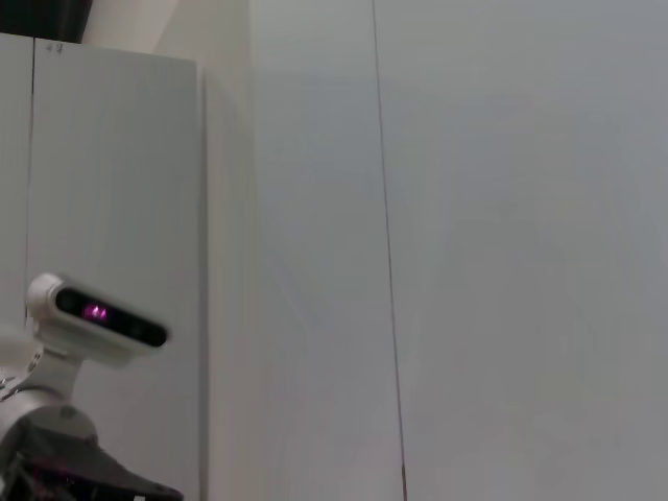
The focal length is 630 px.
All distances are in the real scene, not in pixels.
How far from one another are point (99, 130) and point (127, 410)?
0.628m

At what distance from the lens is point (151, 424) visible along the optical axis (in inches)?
54.89

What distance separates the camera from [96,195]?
1.428 meters

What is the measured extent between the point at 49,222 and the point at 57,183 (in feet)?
0.298

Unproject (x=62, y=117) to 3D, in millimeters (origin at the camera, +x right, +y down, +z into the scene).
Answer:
(-628, -304, 1434)

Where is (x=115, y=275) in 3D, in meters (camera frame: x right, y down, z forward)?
(-0.504, 0.050, 1.416)

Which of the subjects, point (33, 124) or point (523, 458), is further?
point (33, 124)

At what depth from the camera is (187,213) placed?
1.456 meters

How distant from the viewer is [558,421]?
512mm

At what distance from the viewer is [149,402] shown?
139.8 cm

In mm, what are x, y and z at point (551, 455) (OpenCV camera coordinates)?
(171, 165, 518)

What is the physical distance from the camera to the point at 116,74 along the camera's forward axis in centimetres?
146.2

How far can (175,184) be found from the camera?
145.8 centimetres

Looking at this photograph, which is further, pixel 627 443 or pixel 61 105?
pixel 61 105

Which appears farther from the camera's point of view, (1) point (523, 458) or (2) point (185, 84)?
(2) point (185, 84)

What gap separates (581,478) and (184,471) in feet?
3.586

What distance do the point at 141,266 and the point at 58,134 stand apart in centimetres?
34.9

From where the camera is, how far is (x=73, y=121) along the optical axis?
143.7 centimetres

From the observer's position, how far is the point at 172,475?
54.79 inches

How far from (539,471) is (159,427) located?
3.458ft

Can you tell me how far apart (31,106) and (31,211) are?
0.774 feet
